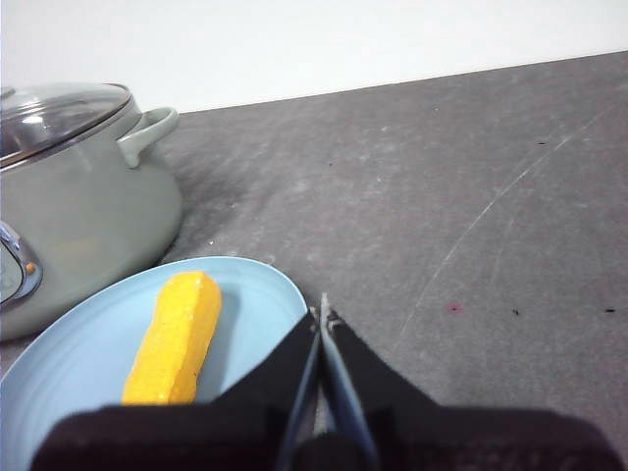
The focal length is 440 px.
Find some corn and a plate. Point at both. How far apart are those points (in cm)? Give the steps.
Corn: at (178, 338), depth ≈ 26.2 cm
Plate: at (70, 364), depth ≈ 30.8 cm
Offset across the image ≈ 9.4 cm
Depth offset = 30.8 - 26.2 = 4.6 cm
Total distance = √(offset across the image² + depth offset²) = √(9.4² + 4.6²) = 10.5 cm
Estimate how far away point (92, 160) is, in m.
0.32
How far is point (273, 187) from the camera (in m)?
0.49
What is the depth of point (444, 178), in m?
0.43
